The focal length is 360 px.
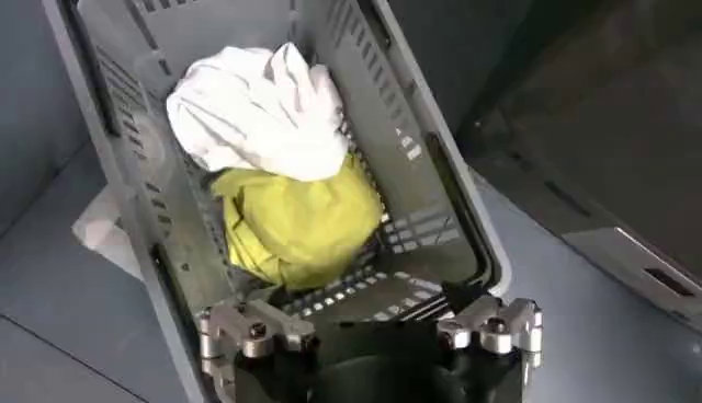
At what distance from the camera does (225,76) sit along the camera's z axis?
442 millimetres

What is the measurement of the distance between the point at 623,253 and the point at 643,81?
0.31 metres

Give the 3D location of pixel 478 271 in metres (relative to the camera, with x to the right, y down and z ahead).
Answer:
(0.120, 0.061, 0.342)

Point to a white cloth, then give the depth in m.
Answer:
(264, 111), 0.450 m

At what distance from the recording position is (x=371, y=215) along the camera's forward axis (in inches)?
18.59

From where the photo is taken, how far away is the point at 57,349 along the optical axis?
446mm

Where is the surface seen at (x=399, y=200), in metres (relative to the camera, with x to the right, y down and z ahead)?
(0.060, -0.007, 0.453)

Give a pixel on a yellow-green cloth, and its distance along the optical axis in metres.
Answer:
(302, 219), 0.443 metres

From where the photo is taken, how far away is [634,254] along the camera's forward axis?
0.52 metres

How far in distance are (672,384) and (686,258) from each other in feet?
0.86

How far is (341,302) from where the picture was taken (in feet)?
1.54

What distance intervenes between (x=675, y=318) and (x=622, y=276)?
125 mm

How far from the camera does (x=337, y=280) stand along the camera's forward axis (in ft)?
1.65

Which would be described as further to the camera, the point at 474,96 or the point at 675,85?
the point at 474,96

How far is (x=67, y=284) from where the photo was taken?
0.46 m

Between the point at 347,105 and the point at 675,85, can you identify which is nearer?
the point at 675,85

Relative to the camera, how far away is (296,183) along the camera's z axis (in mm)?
452

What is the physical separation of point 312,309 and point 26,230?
0.39 metres

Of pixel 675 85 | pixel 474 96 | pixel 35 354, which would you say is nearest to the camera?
pixel 675 85
